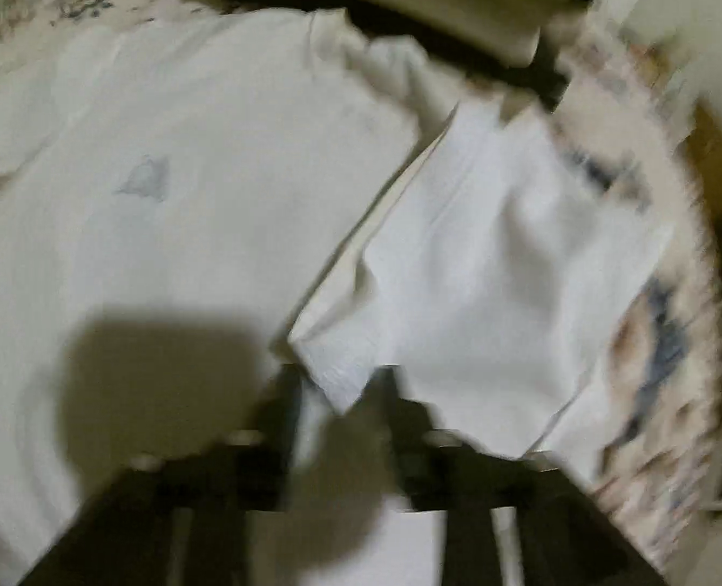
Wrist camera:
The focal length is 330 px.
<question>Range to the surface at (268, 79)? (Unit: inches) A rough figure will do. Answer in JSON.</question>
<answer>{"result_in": 5}</answer>
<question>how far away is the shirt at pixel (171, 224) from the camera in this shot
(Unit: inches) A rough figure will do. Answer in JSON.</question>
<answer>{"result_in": 4}</answer>
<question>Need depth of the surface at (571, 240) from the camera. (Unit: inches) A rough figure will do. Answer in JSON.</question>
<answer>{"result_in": 5}</answer>
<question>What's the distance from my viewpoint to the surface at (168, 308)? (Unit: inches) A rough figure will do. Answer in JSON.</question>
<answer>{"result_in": 4}</answer>
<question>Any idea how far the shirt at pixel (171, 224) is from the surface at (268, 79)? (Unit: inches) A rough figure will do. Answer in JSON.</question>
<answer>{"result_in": 3}</answer>
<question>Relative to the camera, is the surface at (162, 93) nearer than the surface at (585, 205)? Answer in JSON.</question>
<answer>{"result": true}</answer>
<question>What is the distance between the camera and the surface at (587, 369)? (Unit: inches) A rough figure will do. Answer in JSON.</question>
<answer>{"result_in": 5}</answer>
